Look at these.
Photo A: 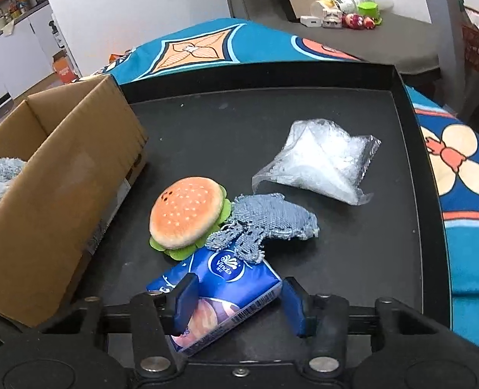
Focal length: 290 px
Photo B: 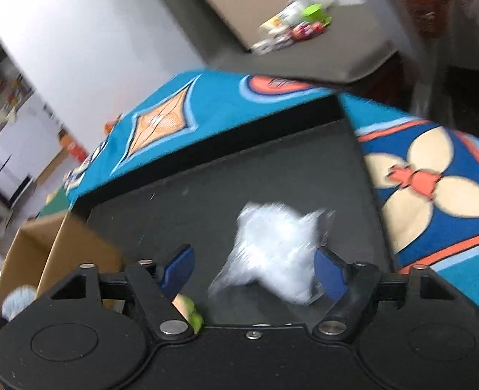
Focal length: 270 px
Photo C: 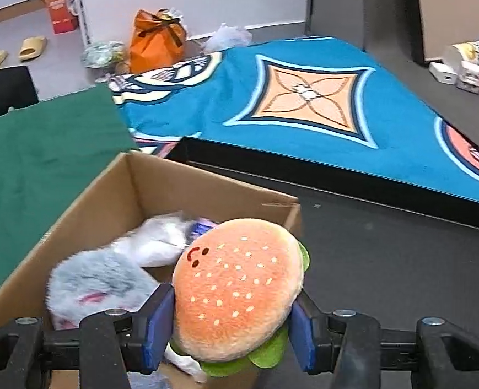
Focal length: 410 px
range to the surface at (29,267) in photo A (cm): 13.3
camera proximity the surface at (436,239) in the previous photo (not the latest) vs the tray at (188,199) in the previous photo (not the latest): surface at (436,239) in the previous photo (not the latest)
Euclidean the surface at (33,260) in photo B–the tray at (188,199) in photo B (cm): 22.6
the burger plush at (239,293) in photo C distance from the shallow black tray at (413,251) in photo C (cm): 27.8
